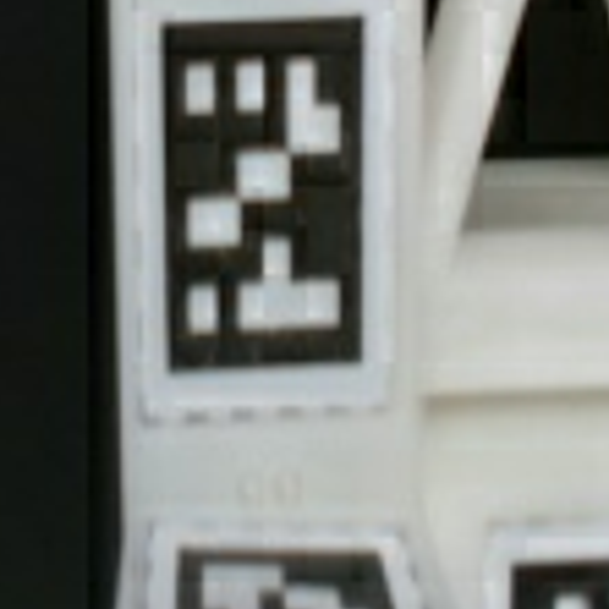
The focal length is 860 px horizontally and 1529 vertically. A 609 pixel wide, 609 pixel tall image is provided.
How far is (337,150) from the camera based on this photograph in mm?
93

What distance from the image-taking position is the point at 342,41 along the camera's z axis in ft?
0.30

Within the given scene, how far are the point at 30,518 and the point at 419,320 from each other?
0.391 ft

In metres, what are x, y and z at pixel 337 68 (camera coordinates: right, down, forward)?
(0.003, -0.014, 0.092)

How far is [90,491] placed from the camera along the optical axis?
7.43 inches

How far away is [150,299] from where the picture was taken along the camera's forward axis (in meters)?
0.09

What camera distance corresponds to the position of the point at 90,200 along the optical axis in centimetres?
17.9

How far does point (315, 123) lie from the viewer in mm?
92

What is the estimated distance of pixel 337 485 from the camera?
0.10 m

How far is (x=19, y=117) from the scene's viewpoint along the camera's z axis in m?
0.17

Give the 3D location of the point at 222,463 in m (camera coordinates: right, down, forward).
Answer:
(-0.009, 0.010, 0.095)

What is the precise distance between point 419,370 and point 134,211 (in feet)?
0.11

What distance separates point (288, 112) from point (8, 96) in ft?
0.34

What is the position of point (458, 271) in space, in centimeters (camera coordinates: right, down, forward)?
(1.8, -0.2, 10.4)

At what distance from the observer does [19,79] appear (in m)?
0.17

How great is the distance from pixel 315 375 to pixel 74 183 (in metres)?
0.10
